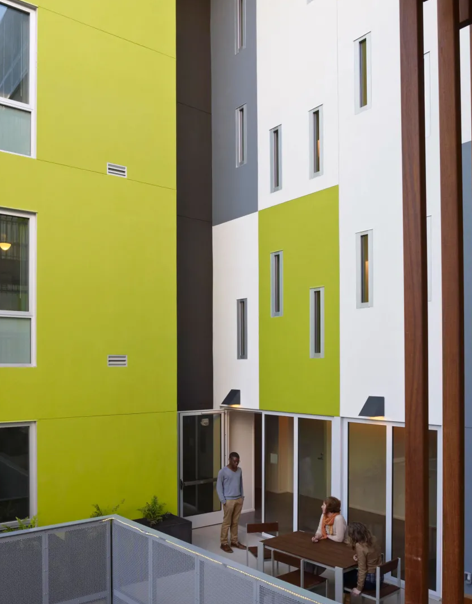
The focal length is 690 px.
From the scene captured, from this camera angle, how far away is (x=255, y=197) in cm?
1127

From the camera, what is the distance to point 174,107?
9984 mm

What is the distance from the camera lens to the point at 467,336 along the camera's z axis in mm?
5645

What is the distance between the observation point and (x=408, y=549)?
5.09 ft

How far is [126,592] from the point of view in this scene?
7.05 metres

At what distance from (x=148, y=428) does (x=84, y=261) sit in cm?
244

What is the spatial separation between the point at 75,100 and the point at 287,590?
6373 millimetres

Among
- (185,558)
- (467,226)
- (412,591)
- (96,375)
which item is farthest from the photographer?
(96,375)

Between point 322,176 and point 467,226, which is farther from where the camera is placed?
point 322,176

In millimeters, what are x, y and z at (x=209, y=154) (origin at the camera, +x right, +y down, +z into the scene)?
(-478, -2661, 12272)

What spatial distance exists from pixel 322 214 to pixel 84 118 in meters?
3.58

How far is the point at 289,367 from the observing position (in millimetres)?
10497

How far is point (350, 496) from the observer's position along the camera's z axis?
9.72 metres

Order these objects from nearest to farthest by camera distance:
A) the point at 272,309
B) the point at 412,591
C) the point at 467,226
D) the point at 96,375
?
the point at 412,591
the point at 467,226
the point at 96,375
the point at 272,309

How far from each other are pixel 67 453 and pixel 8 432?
33.0 inches

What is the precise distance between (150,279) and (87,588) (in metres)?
4.08

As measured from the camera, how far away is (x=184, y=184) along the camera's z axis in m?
11.8

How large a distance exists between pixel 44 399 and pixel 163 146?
3.97 m

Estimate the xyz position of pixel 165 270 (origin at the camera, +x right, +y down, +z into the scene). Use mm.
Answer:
(-1025, -457, 9915)

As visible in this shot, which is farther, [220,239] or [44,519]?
[220,239]

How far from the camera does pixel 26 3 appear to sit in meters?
8.15

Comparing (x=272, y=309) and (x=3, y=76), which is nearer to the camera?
(x=3, y=76)

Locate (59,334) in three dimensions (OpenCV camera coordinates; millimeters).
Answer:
(-2192, 402, 8521)
